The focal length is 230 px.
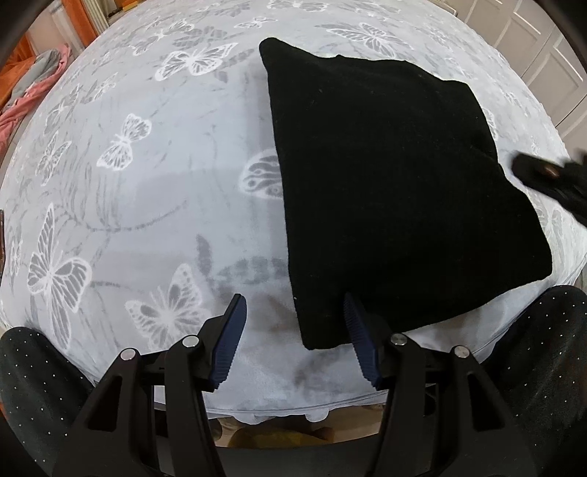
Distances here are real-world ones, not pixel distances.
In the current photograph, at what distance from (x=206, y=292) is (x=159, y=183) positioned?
3.80 inches

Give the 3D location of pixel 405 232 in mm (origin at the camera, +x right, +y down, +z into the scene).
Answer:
(67, -4, 124)

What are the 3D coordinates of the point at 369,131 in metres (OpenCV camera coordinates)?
(0.053, -0.075, 0.138)

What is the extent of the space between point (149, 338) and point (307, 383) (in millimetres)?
115

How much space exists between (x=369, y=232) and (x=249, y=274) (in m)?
0.08

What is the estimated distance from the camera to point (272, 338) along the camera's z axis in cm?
13.0

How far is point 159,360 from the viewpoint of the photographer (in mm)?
69

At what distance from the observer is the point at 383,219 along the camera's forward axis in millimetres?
126

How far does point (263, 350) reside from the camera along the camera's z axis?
128 millimetres

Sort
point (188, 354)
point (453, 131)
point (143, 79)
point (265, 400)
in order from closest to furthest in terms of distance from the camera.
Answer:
point (188, 354), point (265, 400), point (453, 131), point (143, 79)

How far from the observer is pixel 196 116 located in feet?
0.57

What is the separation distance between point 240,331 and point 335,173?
0.11m

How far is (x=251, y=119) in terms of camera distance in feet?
0.56

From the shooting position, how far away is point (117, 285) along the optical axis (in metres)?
0.13

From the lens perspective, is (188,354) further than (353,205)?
No

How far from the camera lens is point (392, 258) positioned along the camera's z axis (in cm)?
12.5

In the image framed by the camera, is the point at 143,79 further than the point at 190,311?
Yes

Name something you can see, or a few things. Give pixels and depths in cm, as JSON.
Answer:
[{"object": "black garment", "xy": [396, 190], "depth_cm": 12.9}, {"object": "bed cover", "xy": [147, 184], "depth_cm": 15.6}]
